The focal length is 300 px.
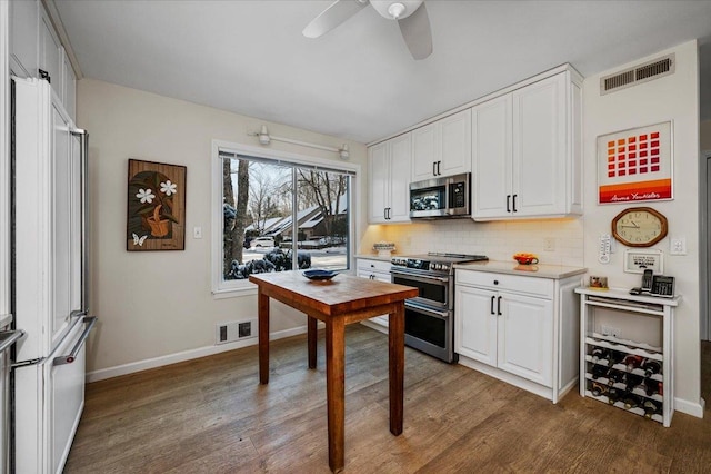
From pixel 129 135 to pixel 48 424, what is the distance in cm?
227

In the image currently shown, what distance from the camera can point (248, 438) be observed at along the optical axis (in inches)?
72.1

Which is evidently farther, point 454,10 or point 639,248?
point 639,248

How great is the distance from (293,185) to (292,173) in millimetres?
151

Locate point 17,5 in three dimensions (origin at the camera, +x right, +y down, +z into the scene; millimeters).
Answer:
(-1478, -1012, 1322)

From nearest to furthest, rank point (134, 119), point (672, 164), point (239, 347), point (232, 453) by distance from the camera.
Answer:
point (232, 453), point (672, 164), point (134, 119), point (239, 347)

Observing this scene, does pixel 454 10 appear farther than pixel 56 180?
Yes

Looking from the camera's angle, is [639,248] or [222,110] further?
[222,110]

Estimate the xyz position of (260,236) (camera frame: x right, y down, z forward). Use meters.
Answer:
(-1.12, -0.01, 3.56)

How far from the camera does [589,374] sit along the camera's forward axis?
229 cm

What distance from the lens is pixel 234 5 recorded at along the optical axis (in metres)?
1.71

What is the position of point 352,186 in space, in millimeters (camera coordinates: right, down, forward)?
(-39, -719, 4305)

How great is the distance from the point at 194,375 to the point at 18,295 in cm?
170

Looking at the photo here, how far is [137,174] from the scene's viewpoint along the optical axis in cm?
267

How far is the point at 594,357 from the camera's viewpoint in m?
2.26

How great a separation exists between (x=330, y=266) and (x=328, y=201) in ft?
2.91

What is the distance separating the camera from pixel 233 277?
132 inches

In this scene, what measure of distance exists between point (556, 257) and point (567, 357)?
877 millimetres

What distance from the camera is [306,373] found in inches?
104

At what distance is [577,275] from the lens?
8.00 ft

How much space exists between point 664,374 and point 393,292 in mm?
1905

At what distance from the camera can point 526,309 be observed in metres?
2.38

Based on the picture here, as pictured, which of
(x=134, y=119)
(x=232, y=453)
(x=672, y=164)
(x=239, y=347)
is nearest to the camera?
(x=232, y=453)
